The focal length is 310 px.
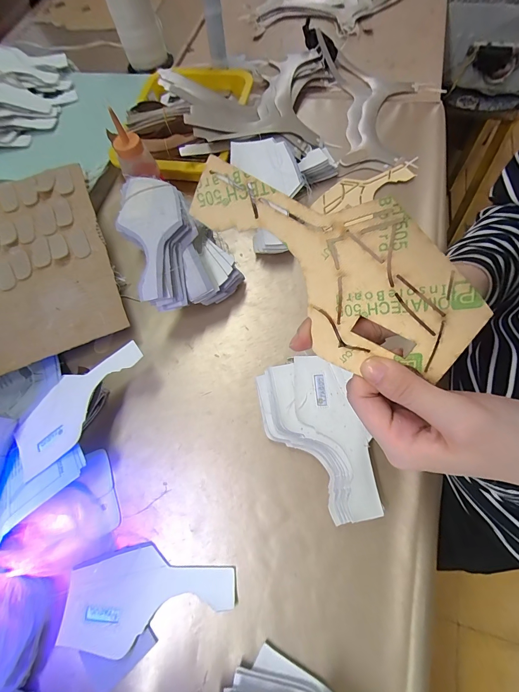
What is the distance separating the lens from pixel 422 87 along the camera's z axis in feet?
1.760

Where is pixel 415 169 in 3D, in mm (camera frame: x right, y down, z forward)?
(237, -268, 467)

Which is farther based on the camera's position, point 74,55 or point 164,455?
point 74,55

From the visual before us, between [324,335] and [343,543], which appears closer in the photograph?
[324,335]

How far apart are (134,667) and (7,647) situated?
0.360 feet

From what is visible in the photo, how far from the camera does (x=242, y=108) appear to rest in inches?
19.69

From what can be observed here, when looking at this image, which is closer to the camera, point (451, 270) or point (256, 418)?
point (451, 270)

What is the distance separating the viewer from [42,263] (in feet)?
1.337

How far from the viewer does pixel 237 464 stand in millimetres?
341

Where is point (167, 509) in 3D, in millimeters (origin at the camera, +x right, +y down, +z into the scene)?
(-98, 174, 328)

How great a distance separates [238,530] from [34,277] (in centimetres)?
40.0

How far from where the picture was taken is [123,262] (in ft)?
1.492

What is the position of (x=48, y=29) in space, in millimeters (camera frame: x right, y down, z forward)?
(-566, -846, 824)

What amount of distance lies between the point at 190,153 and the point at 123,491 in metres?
0.465

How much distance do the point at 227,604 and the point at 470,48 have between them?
44.71 inches

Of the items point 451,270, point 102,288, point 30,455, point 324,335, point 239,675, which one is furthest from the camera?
point 102,288

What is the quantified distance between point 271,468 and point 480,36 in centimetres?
101.4

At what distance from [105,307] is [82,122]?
0.453 m

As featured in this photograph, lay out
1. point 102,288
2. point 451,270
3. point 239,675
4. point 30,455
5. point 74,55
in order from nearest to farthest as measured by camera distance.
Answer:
point 451,270, point 239,675, point 30,455, point 102,288, point 74,55

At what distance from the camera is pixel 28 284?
15.79 inches

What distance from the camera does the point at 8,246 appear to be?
1.362ft

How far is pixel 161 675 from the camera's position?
280mm

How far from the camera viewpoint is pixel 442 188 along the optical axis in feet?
1.520
